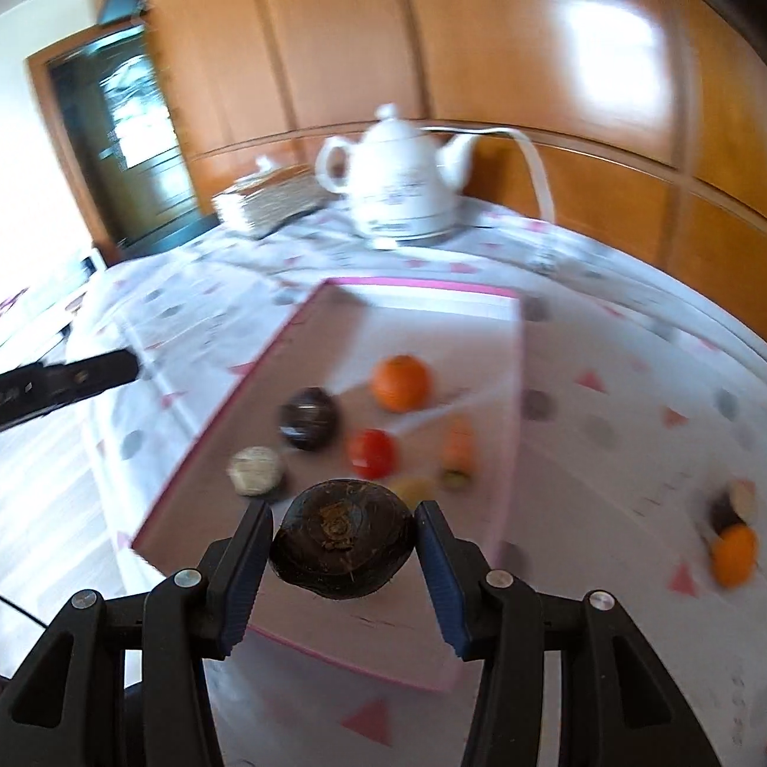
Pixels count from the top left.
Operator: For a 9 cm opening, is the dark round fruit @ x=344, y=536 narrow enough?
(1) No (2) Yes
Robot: (2) Yes
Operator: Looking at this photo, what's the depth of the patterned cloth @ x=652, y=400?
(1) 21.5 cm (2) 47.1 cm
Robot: (1) 21.5 cm
